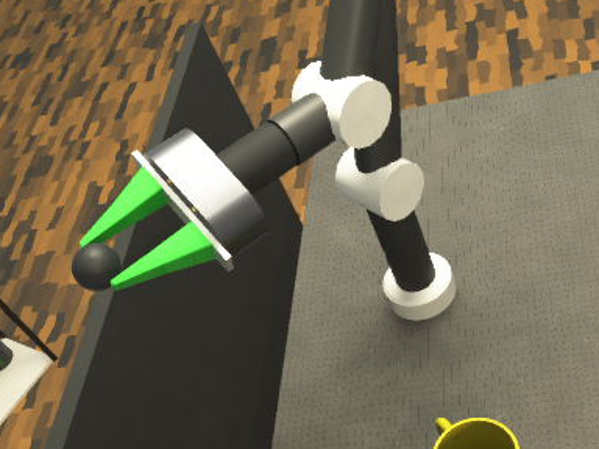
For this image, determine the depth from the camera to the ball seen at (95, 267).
~68.1 cm
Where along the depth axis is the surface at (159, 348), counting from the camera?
~94.2 cm
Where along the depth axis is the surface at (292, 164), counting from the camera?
~74.9 cm
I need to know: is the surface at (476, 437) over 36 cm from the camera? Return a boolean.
true
